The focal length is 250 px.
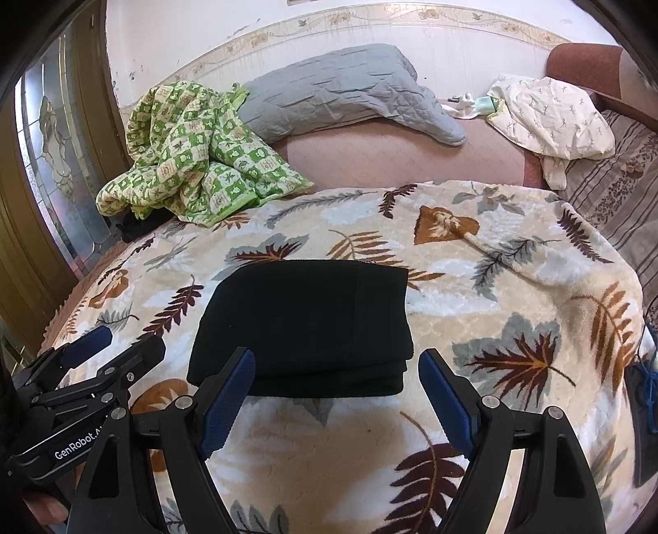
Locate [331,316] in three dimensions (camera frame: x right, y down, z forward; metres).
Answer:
(-0.004, 0.030, 0.229)

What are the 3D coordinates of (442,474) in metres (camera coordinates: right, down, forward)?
(0.082, 0.147, 0.140)

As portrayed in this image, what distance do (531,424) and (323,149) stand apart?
0.648 m

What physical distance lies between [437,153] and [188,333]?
616mm

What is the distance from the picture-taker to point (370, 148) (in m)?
0.544

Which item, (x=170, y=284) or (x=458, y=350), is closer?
(x=458, y=350)

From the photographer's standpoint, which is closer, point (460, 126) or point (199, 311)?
point (199, 311)

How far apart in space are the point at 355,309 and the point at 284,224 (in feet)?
0.989

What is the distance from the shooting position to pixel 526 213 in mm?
391

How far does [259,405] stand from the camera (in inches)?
8.34

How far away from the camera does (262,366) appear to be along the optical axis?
0.654 feet

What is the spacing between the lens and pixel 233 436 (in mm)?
187

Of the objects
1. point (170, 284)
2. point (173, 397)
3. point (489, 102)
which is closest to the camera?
point (173, 397)

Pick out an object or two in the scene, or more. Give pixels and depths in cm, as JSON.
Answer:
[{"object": "plush leaf-print blanket", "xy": [514, 288], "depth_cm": 26.9}, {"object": "folded black pants", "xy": [304, 320], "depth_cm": 23.0}]

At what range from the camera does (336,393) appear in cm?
20.4

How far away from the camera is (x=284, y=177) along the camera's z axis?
1.737 feet

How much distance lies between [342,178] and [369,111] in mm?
185

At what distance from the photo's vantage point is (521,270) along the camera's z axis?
27.7 centimetres
